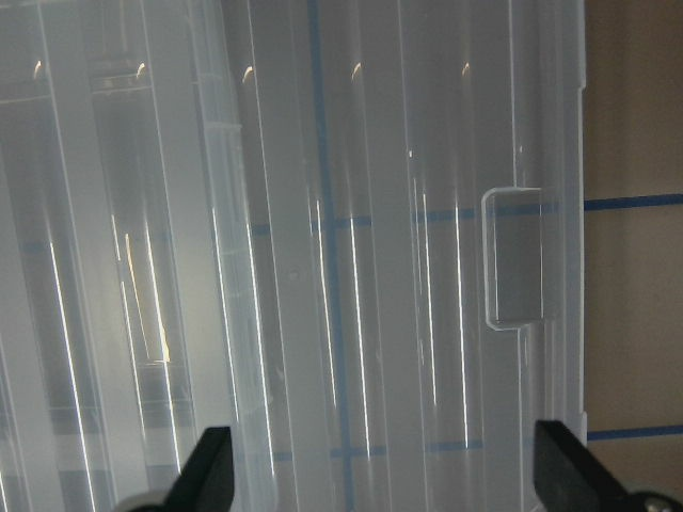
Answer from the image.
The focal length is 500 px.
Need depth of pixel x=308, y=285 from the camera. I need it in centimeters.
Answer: 48.9
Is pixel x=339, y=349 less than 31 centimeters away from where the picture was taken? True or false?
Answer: false
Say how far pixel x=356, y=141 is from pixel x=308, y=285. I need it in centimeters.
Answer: 14.6
